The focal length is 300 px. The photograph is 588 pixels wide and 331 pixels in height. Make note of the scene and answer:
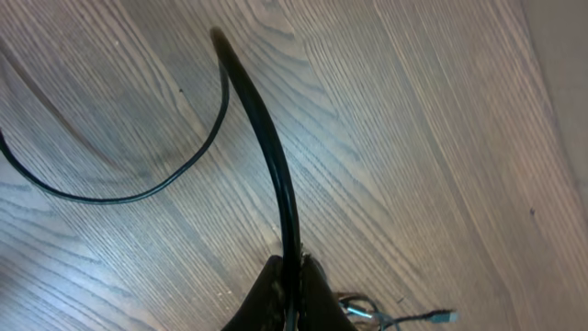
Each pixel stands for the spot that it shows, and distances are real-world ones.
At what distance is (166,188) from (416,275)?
0.32 meters

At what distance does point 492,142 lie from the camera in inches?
14.60

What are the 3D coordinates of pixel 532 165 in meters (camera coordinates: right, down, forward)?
(0.315, 0.000, 0.392)

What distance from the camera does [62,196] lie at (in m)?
0.28

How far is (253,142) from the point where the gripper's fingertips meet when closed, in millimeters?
222

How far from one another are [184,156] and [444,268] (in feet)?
1.16

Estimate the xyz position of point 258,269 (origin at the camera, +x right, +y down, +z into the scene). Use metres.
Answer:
(-0.041, 0.116, 0.335)

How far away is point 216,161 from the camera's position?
0.988ft

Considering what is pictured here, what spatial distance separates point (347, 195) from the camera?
1.117ft

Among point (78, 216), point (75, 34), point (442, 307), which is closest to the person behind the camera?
point (75, 34)

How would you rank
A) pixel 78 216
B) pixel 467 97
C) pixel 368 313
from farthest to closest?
pixel 368 313 > pixel 467 97 > pixel 78 216

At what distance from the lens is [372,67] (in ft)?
1.04

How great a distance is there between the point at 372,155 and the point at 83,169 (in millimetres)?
292

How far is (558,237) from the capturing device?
16.83 inches

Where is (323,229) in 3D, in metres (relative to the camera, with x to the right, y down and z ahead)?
(0.033, 0.073, 0.343)

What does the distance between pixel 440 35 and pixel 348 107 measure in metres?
0.13

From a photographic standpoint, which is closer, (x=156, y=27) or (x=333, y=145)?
(x=156, y=27)

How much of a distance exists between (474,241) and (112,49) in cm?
46.9

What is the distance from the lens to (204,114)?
29.0 centimetres

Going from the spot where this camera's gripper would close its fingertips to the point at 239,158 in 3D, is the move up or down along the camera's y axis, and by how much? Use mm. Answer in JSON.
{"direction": "up", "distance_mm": 41}

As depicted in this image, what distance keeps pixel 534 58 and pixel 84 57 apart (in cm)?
48.7

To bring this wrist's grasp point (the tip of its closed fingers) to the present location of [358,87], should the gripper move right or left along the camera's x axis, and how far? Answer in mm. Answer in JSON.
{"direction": "right", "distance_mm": 69}

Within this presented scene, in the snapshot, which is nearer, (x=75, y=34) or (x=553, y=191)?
(x=75, y=34)

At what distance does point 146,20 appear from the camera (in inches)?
10.38

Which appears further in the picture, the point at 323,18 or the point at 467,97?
the point at 467,97

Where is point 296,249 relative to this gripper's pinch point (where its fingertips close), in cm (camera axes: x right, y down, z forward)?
(0.1, -0.9, -0.6)

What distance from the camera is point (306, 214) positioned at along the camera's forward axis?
0.33 meters
